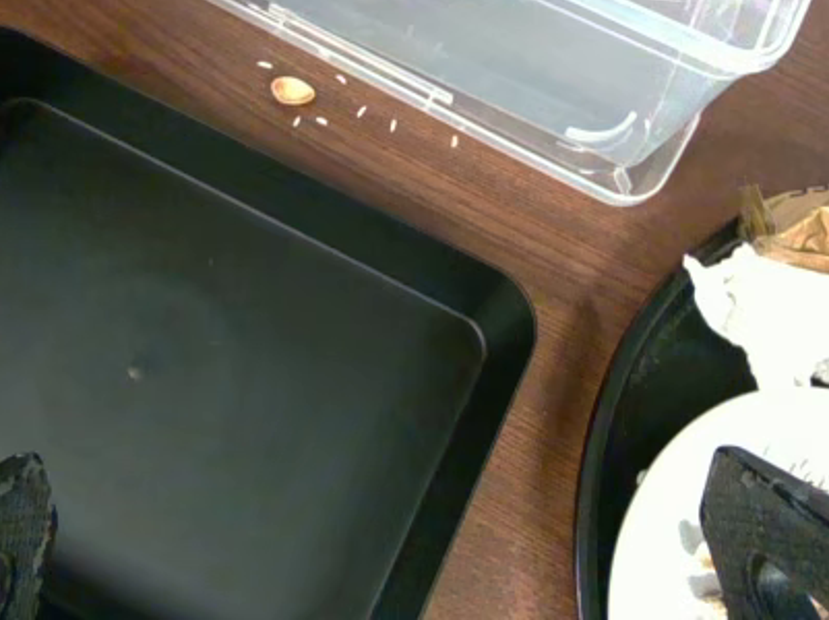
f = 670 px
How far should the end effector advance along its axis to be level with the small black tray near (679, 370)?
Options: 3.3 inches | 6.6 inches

6.6 inches

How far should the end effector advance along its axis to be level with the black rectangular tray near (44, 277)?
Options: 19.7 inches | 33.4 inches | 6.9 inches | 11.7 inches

6.9 inches

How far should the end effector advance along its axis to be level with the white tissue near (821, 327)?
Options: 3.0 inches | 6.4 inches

6.4 inches

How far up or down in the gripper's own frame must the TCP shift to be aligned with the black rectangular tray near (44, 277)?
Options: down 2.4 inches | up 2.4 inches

down 2.4 inches

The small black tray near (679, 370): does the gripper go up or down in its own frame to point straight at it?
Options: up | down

down

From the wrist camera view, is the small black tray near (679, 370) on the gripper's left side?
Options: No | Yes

No

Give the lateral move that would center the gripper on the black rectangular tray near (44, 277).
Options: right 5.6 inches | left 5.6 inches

left 5.6 inches

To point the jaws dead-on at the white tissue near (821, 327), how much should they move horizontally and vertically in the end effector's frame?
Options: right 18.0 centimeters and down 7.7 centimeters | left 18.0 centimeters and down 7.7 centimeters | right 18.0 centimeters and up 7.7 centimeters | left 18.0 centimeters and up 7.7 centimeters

right 18.0 centimeters and down 7.7 centimeters

